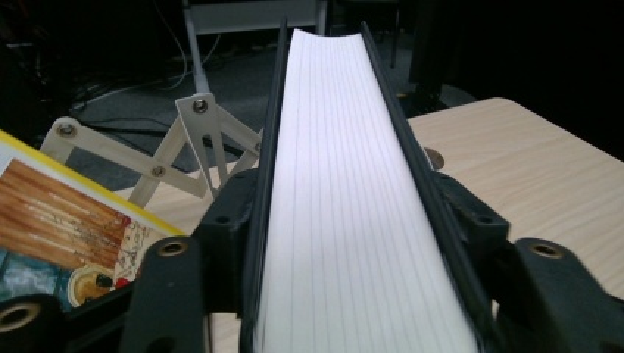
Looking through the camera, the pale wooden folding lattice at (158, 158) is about 22cm away.
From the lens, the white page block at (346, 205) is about 9cm away.
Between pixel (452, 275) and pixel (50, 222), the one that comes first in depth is pixel (452, 275).
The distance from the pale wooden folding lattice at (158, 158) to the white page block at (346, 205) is 18cm.
